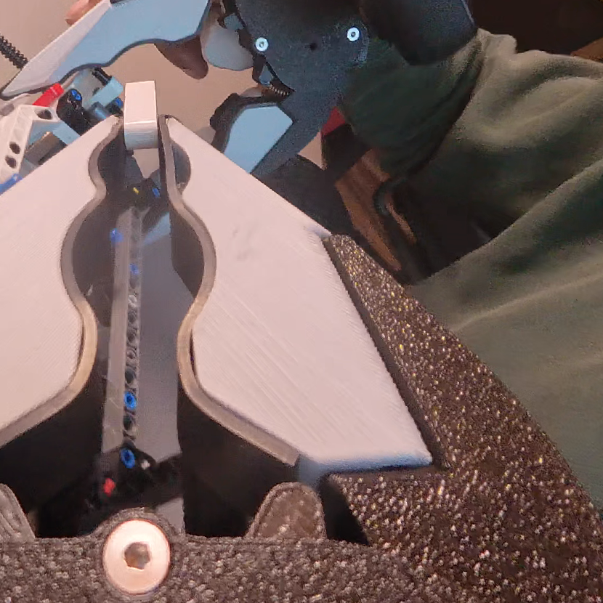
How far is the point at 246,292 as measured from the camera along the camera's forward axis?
3.48 inches

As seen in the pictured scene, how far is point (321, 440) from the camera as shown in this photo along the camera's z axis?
0.240ft

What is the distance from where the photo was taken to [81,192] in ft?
0.324

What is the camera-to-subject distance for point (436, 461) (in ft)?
0.246
